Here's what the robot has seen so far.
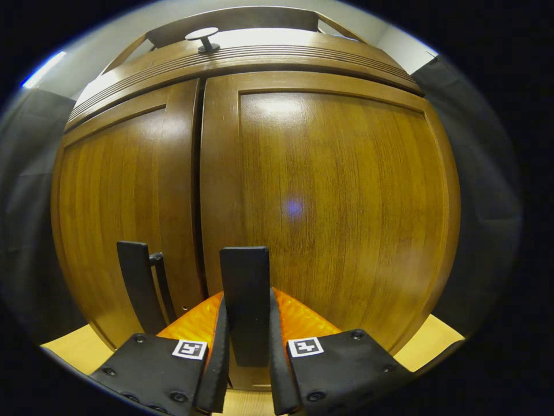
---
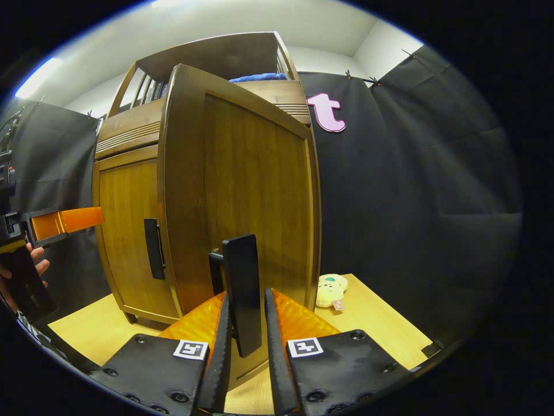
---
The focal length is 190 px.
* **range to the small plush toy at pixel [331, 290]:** 637 mm
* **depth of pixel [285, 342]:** 70 mm
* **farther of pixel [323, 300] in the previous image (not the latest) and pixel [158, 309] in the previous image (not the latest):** pixel [323, 300] in the previous image (not the latest)
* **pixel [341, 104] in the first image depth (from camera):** 135 mm
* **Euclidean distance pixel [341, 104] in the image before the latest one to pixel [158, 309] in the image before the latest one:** 244 mm
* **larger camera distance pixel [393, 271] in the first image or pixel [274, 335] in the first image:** pixel [393, 271] in the first image
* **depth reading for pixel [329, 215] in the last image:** 859 mm
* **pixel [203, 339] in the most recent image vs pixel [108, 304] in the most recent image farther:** pixel [108, 304] in the most recent image
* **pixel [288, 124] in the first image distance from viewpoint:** 135 mm
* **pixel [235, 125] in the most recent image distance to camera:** 179 mm
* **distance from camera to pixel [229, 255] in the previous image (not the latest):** 108 mm
